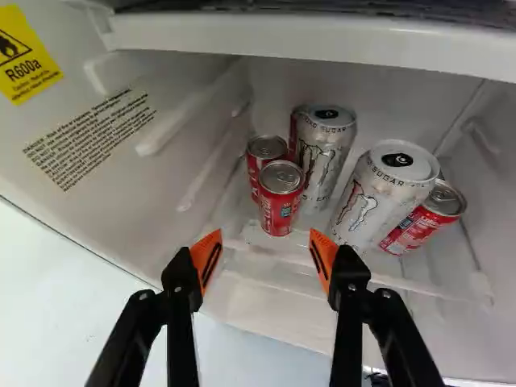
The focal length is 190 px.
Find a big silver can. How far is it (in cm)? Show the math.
Pixel: (386, 193)
Edges: (354, 169), (403, 217)
Size in the image = √((403 - 354)² + (217 - 169)²) = 69 px
Real size ≈ 6.2 cm
Depth = focal length × real size / size in the image = 190 × 6.2 / 69 = 17.1 cm
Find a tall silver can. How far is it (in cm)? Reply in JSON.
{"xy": [324, 144], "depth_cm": 21.4}
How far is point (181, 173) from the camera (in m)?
0.222
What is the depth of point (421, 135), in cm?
36.5
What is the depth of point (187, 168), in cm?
23.1
